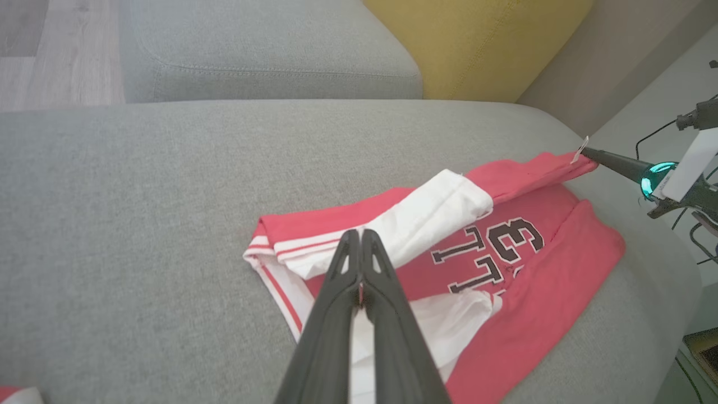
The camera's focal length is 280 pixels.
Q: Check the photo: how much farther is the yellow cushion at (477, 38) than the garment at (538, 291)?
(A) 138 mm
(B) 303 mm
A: (B)
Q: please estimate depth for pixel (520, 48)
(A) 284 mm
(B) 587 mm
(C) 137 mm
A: (B)
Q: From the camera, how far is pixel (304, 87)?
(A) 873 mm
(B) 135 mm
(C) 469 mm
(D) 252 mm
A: (C)
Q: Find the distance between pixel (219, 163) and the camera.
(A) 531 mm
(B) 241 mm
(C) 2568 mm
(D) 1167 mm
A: (B)
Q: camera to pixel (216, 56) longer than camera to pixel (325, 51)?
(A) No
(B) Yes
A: (A)
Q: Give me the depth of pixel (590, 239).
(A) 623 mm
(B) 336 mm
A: (B)
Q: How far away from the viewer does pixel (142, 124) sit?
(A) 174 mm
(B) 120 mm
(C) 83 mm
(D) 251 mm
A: (D)
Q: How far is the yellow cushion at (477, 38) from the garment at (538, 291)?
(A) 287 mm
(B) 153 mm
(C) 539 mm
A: (C)
